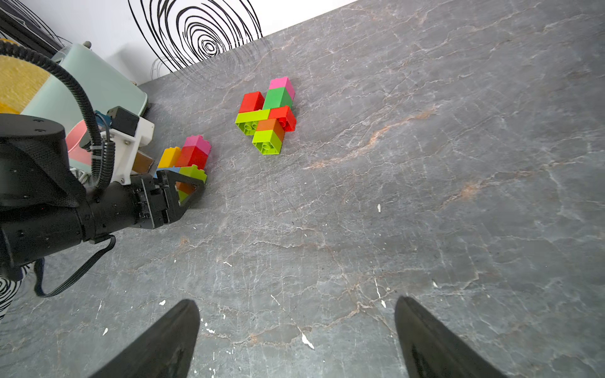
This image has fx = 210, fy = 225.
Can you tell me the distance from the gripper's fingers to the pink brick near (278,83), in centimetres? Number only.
32.5
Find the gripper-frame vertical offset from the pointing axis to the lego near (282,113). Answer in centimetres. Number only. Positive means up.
4.1
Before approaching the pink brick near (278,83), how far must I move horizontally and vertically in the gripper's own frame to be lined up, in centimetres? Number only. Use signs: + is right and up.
[-3.2, 7.7]
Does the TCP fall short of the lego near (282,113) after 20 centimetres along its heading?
Yes
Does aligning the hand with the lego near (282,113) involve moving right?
No
